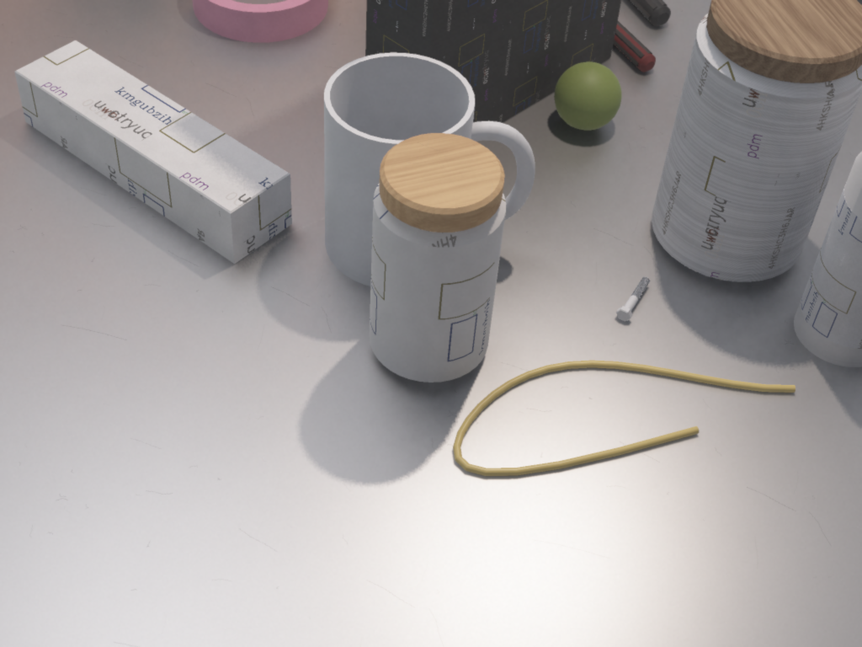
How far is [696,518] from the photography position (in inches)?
23.95

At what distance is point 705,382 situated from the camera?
667mm

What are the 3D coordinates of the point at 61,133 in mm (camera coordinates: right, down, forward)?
(-223, -115, 762)

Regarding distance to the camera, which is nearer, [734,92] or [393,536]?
[393,536]

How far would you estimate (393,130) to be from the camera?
2.353ft

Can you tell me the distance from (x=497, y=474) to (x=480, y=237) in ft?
0.39

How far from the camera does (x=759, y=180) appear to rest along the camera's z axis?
662mm

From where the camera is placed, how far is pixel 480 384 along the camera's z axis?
25.96 inches

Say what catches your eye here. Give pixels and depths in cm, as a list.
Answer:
- jar [758,133]: 64.2 cm
- ball [587,96]: 78.2 cm

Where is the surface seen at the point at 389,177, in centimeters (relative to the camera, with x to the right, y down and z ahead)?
(-1.9, -6.8, 58.3)

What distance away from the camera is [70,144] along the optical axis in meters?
0.76

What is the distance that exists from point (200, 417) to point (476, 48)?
27.7 cm

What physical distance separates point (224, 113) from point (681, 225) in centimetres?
30.0

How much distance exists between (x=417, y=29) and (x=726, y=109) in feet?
0.59

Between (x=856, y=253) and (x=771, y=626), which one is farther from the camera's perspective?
(x=856, y=253)

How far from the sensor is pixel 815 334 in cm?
68.1

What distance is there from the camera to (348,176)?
65.6cm

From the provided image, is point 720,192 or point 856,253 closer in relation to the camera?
point 856,253
